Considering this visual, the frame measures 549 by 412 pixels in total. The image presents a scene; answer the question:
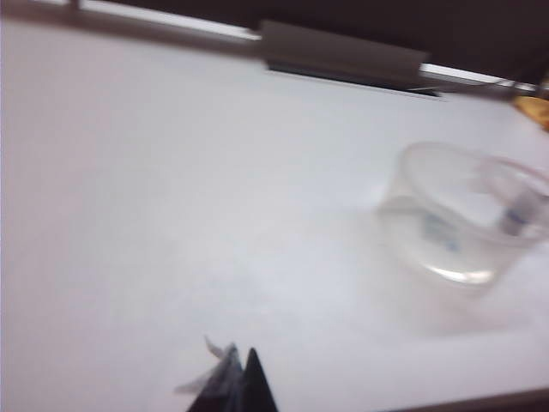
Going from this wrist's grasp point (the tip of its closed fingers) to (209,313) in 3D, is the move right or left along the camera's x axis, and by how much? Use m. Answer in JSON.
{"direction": "left", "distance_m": 0.045}

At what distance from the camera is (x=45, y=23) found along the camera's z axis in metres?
0.610

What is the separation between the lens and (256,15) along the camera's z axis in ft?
2.380

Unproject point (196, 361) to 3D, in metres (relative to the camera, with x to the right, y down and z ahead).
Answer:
(-0.057, 0.104, 0.263)

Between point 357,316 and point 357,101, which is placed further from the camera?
point 357,101

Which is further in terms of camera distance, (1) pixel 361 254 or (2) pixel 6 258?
(1) pixel 361 254

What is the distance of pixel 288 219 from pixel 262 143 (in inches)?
5.58

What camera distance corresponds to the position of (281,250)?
1.188ft

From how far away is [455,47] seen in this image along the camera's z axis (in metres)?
0.857

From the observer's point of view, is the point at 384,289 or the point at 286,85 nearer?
the point at 384,289

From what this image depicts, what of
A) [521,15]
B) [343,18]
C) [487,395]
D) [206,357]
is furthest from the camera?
[521,15]

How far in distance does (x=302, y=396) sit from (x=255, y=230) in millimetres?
158

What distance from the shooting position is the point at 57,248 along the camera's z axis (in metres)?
0.304

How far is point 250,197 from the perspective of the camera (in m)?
0.411

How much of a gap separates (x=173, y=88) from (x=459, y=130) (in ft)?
1.601

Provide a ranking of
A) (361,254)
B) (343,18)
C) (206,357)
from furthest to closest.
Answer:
(343,18), (361,254), (206,357)

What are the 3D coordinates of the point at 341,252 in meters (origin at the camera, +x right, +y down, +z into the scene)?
(0.059, 0.045, 0.380)

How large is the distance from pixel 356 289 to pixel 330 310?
37mm

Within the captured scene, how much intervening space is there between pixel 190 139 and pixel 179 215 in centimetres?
13.6

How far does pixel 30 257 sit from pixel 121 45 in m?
0.437

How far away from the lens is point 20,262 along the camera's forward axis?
11.29 inches

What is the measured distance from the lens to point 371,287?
35.3 cm

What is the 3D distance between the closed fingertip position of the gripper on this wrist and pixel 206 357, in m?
0.188

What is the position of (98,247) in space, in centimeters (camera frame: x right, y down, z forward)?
(-14.7, 3.3, 31.4)

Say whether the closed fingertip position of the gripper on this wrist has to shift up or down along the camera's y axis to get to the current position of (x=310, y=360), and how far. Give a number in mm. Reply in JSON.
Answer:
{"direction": "down", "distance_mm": 74}

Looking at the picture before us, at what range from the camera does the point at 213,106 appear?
54.1 cm

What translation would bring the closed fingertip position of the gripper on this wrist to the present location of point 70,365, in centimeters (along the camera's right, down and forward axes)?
(-12.1, 5.9, 14.6)
